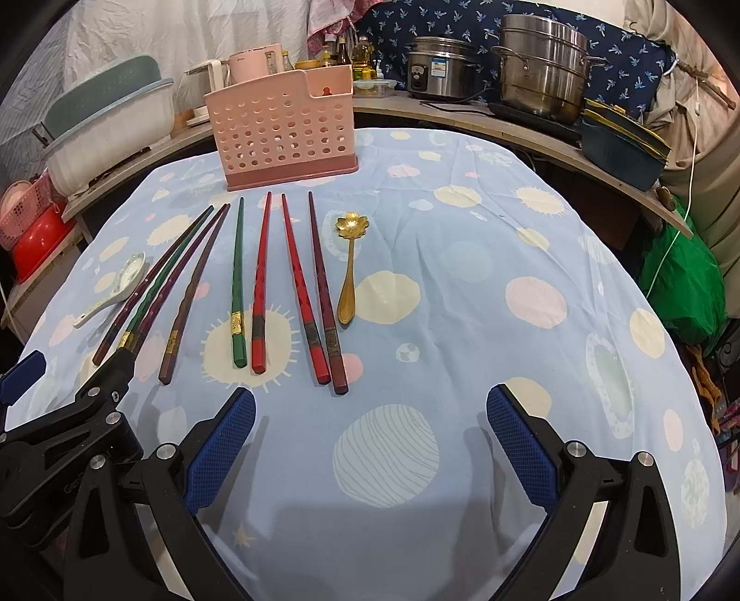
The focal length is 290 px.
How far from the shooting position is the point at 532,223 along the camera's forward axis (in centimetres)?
24.2

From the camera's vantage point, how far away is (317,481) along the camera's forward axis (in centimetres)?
11.0

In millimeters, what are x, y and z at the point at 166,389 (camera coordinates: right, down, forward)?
(-127, 48, 139)

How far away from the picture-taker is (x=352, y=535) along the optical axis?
3.66 inches

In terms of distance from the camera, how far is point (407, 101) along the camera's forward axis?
740 millimetres

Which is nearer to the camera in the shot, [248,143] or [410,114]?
[248,143]

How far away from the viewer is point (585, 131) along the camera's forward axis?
406mm

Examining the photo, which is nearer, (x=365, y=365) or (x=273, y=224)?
(x=365, y=365)

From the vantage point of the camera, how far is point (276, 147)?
0.975 feet

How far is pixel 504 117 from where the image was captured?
602 mm

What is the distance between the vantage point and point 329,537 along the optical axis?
0.092 metres

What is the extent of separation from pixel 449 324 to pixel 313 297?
8.9cm

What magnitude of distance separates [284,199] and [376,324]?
0.651ft

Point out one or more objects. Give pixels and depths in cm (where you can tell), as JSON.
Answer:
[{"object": "gold flower-headed spoon", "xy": [349, 268], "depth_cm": 20.7}, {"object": "blue patterned tablecloth", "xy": [462, 258], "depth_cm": 20.7}, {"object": "green bag", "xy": [684, 282]}, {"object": "white ceramic spoon", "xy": [115, 287]}, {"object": "rice cooker", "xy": [440, 69], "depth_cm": 67.3}, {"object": "pink perforated utensil holder", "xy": [287, 129], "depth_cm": 28.1}]

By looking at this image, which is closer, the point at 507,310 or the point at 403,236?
the point at 507,310

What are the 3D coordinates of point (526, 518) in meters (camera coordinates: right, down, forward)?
(0.069, 0.092, 0.089)

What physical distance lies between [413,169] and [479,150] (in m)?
0.149

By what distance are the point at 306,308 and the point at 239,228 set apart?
5.61 inches
